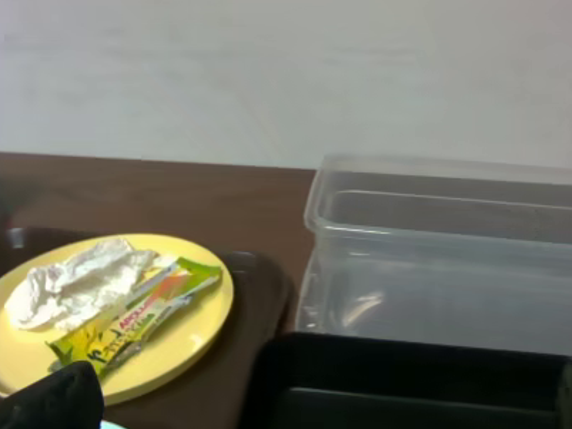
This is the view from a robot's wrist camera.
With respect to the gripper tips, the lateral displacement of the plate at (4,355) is 21 cm to the left.
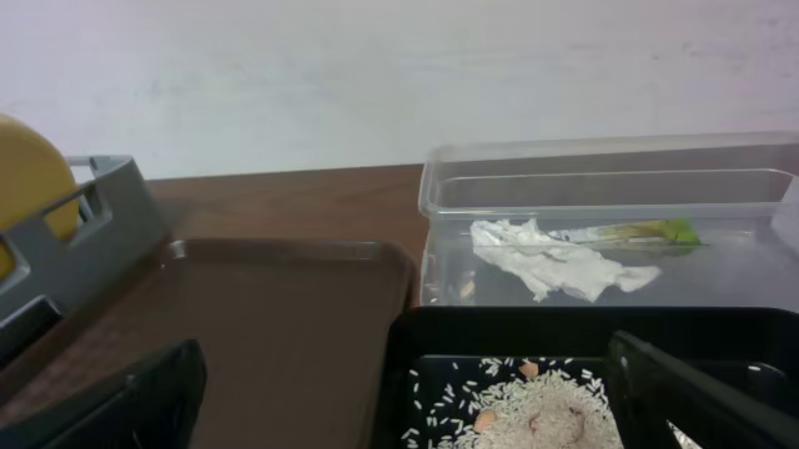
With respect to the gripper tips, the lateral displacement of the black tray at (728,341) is 22 cm to the right.
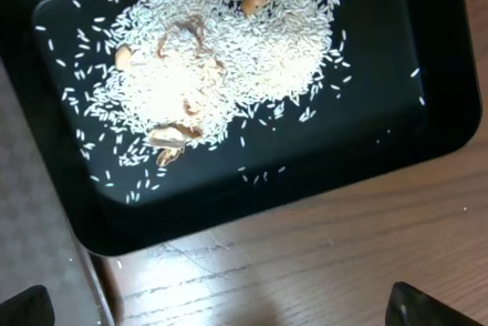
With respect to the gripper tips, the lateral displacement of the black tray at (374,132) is 12 cm to the right.
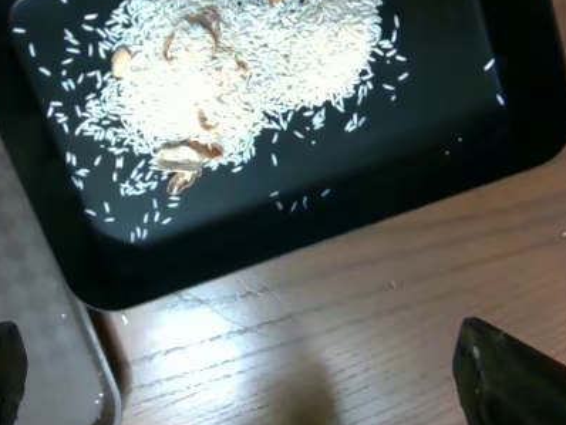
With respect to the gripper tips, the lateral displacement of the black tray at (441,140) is 12 cm to the right.
